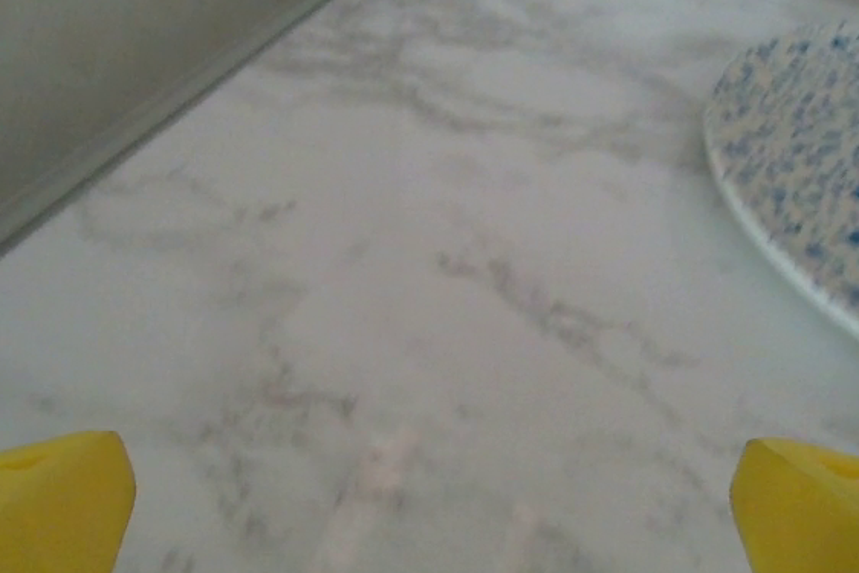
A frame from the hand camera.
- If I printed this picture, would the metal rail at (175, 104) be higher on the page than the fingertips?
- Yes.
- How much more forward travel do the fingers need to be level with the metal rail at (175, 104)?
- I'd say 0.226 m.
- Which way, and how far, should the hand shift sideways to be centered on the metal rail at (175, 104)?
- Roughly 0.128 m to the left.
